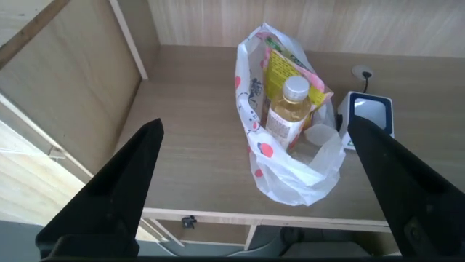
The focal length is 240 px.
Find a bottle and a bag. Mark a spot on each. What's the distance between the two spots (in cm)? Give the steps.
Bottle: at (291, 105), depth ~ 39.8 cm
Bag: at (296, 180), depth ~ 39.6 cm
Offset across the image ~ 12.4 cm
Depth offset = 39.8 - 39.6 = 0.2 cm
Straight-line distance = sqrt(offset across the image**2 + depth offset**2) = sqrt(12.4**2 + 0.2**2) = 12.4 cm
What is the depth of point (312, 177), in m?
0.378
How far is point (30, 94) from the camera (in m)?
0.324
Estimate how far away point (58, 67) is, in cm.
36.3
